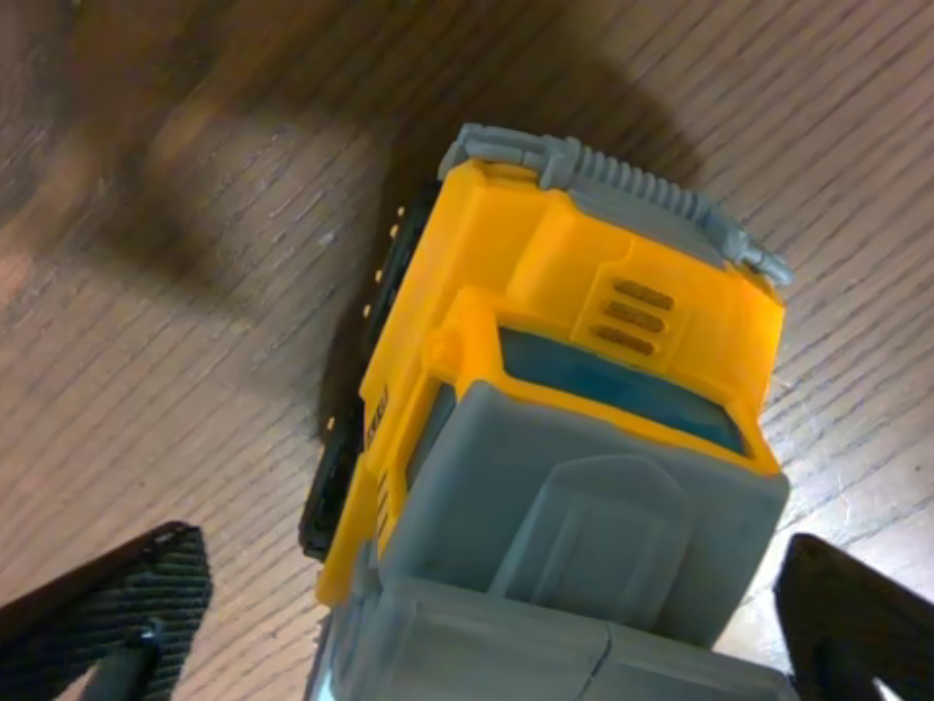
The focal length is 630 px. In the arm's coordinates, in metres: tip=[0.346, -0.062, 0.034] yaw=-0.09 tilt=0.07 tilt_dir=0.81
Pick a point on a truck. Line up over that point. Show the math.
Truck: pixel (547, 390)
Where the gripper would land: (475, 428)
Error right in the picture: about 0.005 m
Error up in the picture: about 0.040 m
Picture right, in the arm's axes = (cos(yaw), sin(yaw)) = (cos(-0.09), sin(-0.09)) = (0.996, -0.090)
Picture up, in the arm's axes = (-sin(yaw), cos(yaw)) = (0.090, 0.996)
Move = error right * picture right + error up * picture up = 0.005 * (0.996, -0.090) + 0.040 * (0.090, 0.996) = (0.009, 0.039) m
Target = tip + move = (0.346, -0.062) + (0.009, 0.039) = (0.355, -0.023) m
Distance to move = sqrt(0.009^2 + 0.039^2) = 0.040 m
Lined up before moving (within 0.02 m)? 0.040 >= 0.02, so no
